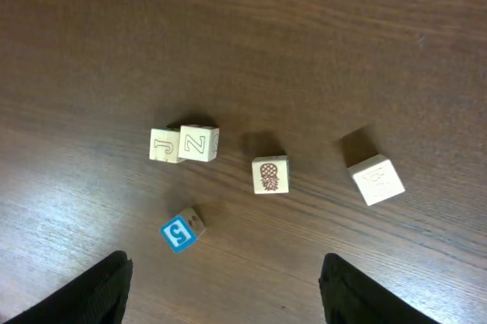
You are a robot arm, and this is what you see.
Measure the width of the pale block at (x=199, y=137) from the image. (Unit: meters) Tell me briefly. For the pale block at (x=199, y=137), the width is 0.035 meters.
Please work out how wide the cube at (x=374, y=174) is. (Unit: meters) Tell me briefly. A grasp on the cube at (x=374, y=174) requires a jaw opening of about 0.030 meters.
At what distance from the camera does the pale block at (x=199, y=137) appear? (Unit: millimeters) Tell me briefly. In camera coordinates, the pale block at (x=199, y=137) has a depth of 269 millimeters.
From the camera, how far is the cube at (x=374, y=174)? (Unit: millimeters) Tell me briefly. Measured from the camera, the cube at (x=374, y=174) is 236 millimeters away.
